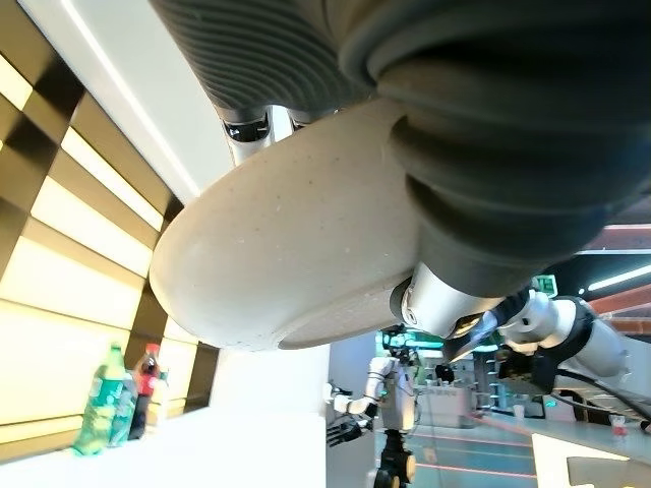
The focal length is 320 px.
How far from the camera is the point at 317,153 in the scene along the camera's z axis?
8.1cm

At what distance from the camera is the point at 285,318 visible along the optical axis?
0.347ft

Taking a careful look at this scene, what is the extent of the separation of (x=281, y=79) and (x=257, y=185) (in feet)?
0.107

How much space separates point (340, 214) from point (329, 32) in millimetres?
39

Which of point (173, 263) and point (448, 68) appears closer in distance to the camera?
point (448, 68)

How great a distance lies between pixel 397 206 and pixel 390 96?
0.028 m

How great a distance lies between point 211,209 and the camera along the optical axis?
0.092 meters

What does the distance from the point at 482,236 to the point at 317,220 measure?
0.040 meters

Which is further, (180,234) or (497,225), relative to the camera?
(180,234)

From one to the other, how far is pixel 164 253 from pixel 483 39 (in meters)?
0.103

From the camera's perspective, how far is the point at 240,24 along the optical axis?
73 mm

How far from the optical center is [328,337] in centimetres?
21.0

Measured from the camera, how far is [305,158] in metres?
0.082

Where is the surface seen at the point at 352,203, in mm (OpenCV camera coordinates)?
(5, -15, 83)

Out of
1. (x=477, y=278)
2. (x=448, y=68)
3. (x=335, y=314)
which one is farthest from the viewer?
(x=335, y=314)

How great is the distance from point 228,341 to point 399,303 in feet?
0.217

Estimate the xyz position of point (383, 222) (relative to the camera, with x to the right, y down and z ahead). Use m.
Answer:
(0.014, -0.011, 0.084)

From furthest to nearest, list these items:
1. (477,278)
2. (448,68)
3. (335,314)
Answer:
(335,314) > (477,278) > (448,68)

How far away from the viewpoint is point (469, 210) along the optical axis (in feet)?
0.217

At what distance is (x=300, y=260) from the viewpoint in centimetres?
9.0

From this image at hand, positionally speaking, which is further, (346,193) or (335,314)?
(335,314)

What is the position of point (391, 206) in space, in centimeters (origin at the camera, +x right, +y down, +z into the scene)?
(1.5, -1.4, 8.1)

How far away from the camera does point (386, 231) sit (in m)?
0.085
